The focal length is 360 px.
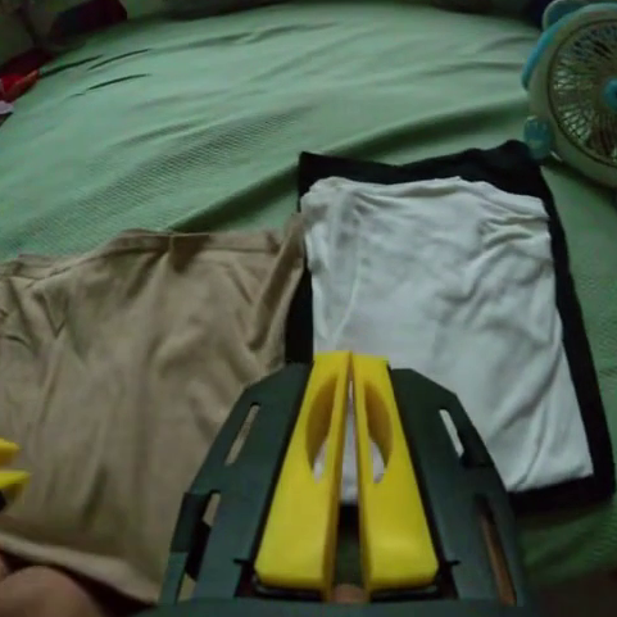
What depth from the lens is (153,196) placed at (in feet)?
1.575

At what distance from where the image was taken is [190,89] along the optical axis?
0.662 meters

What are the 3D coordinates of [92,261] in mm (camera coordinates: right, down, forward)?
(-264, -65, 404)

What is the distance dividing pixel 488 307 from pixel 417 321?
0.244 ft

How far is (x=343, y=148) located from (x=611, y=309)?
0.388 metres

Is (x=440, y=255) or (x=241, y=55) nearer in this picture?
(x=440, y=255)

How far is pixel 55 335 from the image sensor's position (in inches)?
14.82

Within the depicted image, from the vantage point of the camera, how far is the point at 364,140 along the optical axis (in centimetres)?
45.7

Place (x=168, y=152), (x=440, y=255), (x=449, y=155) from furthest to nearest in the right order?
(x=168, y=152)
(x=449, y=155)
(x=440, y=255)

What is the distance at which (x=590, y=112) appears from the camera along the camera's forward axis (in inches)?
15.39

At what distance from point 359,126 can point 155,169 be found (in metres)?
0.308

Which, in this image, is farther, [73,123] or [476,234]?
[73,123]

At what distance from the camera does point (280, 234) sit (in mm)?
403

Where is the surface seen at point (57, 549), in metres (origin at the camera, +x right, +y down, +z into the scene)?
(-0.265, 0.224, 0.259)

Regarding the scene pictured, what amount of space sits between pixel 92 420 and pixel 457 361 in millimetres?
354

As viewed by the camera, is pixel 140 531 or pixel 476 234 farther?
pixel 476 234

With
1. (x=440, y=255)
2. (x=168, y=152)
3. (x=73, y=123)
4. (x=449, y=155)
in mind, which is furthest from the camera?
(x=73, y=123)

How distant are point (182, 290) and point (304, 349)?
156 millimetres

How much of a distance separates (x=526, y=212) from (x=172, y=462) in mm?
447

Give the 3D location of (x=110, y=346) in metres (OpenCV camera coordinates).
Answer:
(-0.216, 0.035, 0.361)

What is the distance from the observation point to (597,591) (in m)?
0.494

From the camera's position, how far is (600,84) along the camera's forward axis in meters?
0.348

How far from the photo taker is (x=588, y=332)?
31.5 cm
